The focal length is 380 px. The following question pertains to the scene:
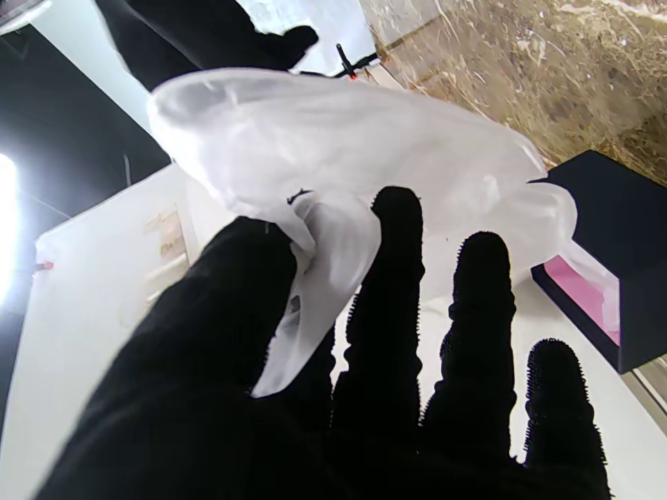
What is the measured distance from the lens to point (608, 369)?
515 mm

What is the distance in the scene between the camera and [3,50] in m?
2.444

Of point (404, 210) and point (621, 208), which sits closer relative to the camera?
point (404, 210)

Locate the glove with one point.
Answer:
(343,153)

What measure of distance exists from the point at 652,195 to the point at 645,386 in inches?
12.73

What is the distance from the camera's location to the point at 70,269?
1.348m

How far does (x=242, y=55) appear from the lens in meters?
0.166

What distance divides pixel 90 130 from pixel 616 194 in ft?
10.679

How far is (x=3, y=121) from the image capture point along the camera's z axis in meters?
2.335

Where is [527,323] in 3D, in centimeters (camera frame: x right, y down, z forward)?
(31.0, 11.7, 59.0)

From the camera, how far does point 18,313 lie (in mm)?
1930

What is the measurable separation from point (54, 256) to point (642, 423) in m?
1.766

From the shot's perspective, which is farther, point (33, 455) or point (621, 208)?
point (33, 455)

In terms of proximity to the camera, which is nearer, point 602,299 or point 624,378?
point 602,299

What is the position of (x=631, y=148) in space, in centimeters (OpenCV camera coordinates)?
(22.1, -7.5, 27.1)

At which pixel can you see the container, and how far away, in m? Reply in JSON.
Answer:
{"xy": [642, 251], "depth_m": 0.232}

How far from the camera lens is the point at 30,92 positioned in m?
2.521

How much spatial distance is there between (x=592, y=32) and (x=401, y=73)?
1.903 feet

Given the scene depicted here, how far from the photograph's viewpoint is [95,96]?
283.5 centimetres
